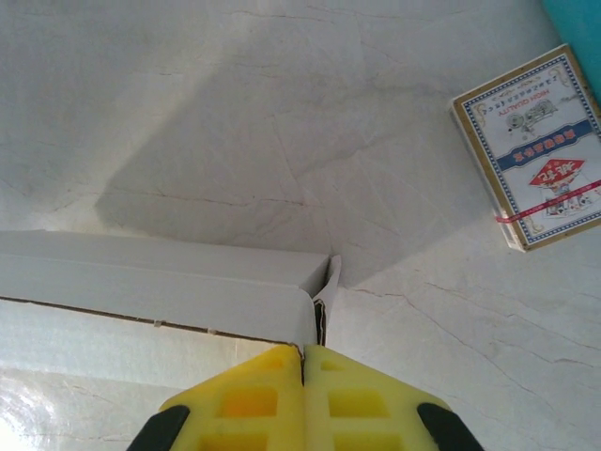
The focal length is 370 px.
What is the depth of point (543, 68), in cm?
18.1
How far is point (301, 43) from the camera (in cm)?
22.4
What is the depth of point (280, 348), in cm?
8.8
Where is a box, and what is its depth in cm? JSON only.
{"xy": [529, 124], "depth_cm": 18.4}
